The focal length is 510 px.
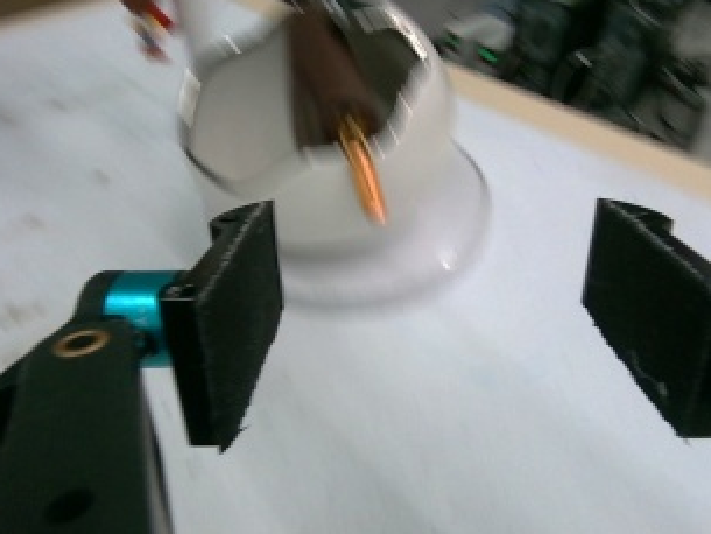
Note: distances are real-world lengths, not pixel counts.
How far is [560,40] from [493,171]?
1242 millimetres

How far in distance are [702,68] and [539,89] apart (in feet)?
1.971

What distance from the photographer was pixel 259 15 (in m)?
0.560

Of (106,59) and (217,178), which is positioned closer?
(217,178)

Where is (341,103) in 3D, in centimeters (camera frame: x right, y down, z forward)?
(-0.5, -6.5, 20.2)

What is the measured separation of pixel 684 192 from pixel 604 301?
268 millimetres

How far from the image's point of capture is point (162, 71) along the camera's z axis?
0.458 m

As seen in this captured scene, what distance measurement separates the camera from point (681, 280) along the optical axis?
3.06 inches

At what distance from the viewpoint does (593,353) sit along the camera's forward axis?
232 mm

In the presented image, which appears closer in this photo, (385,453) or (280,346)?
(385,453)

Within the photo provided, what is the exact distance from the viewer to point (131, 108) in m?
0.413

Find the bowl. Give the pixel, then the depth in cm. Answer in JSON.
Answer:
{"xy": [285, 201], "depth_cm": 21.1}

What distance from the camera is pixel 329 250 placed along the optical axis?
0.850ft

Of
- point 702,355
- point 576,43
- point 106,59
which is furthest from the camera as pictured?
point 576,43

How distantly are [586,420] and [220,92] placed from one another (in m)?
0.239

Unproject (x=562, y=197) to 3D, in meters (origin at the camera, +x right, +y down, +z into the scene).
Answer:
(0.132, -0.044, 0.312)

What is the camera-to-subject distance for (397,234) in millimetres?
276

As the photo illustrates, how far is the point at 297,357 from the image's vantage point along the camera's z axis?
23.8 cm
